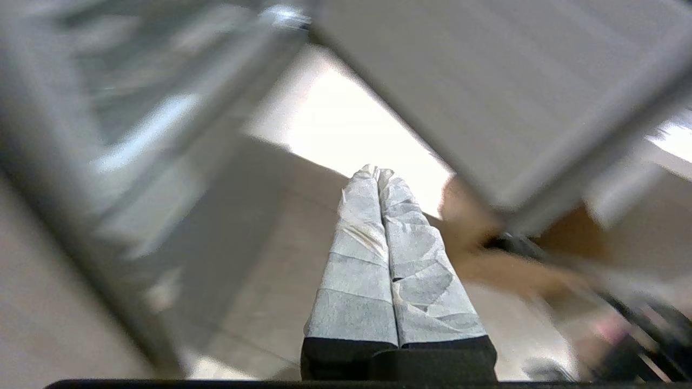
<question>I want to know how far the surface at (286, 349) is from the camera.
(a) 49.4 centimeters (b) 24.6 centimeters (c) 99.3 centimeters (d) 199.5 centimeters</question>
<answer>c</answer>
